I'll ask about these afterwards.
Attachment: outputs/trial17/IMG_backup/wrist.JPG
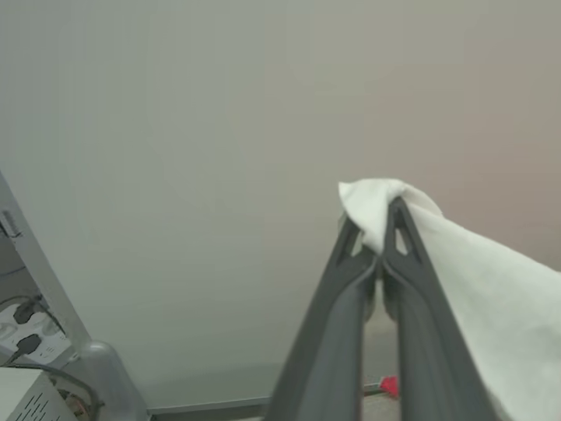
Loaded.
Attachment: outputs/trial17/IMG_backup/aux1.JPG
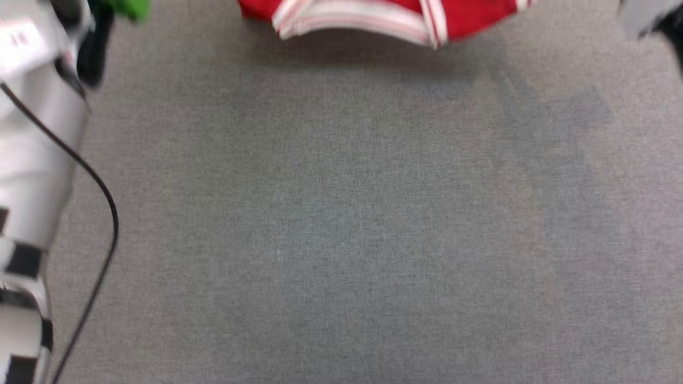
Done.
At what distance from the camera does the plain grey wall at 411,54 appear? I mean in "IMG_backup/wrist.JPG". About 326 millimetres from the camera.
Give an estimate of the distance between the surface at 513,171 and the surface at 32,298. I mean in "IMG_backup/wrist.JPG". Estimated: 1051 millimetres.
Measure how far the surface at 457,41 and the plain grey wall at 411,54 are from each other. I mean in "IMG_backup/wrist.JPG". They're about 44 millimetres apart.
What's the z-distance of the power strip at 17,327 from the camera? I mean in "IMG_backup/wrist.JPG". It's 954 millimetres away.
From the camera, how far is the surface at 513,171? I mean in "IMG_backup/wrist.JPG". Estimated at 377 millimetres.
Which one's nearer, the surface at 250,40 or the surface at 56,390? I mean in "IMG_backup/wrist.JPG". The surface at 250,40, by the look of it.
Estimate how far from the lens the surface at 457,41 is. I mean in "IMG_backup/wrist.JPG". The camera is 314 millimetres from the surface at 457,41.
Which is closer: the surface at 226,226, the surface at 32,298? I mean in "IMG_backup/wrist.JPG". Pretty sure it's the surface at 226,226.
